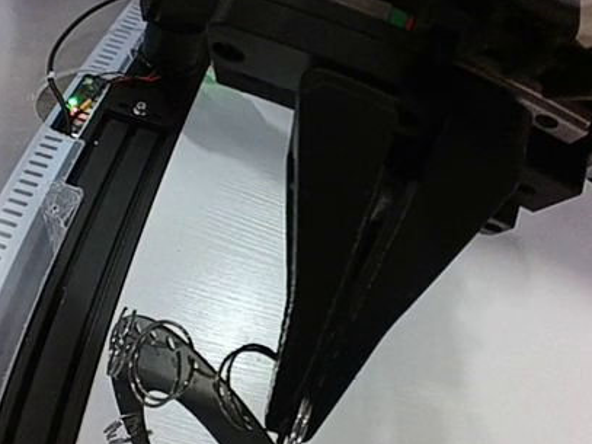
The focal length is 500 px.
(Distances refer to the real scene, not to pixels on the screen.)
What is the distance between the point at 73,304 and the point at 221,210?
0.521 ft

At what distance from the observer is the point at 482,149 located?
93mm

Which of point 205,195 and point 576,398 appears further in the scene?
point 576,398

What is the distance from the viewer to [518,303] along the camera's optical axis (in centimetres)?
52.6

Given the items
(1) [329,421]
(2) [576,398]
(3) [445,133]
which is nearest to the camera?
(3) [445,133]

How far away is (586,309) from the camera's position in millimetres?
575

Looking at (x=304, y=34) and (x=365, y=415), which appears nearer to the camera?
(x=304, y=34)

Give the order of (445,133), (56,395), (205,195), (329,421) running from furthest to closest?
(205,195) → (329,421) → (56,395) → (445,133)

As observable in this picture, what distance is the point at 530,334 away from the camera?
50.6 cm

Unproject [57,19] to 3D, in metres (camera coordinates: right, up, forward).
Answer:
(-0.280, 0.243, 0.514)

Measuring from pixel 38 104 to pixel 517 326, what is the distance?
55.0cm

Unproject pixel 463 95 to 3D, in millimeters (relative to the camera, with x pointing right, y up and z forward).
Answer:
(33, 25, 94)

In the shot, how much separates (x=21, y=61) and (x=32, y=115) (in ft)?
0.280

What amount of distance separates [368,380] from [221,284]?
0.147 m

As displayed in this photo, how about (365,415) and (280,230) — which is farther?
(280,230)

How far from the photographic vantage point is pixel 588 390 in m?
0.494

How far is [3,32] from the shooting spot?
47.2 cm

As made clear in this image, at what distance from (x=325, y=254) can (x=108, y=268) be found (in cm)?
31.8

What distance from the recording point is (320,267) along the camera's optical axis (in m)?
0.098

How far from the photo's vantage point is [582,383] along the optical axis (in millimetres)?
497

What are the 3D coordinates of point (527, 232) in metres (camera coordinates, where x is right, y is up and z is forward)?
(0.303, -0.010, 0.607)

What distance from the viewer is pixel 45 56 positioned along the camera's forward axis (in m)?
0.475

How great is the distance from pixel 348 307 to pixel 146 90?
44.8 cm
